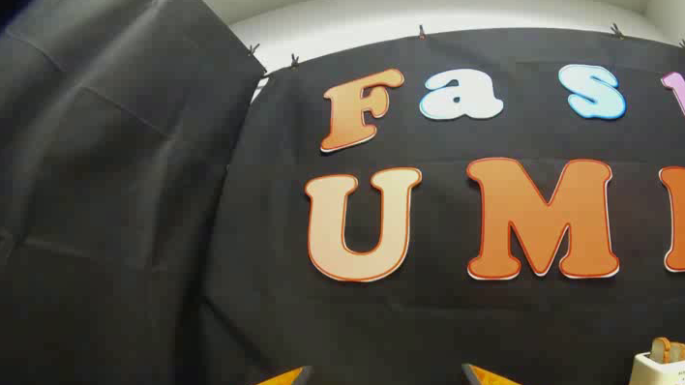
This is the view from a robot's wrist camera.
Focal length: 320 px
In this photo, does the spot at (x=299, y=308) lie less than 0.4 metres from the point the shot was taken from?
no
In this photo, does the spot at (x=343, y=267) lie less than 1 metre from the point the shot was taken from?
yes
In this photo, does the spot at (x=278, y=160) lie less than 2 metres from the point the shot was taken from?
yes
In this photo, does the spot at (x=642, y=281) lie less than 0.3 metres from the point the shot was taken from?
no
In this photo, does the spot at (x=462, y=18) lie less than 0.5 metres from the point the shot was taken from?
no
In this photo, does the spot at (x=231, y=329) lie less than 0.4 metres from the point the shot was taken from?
no
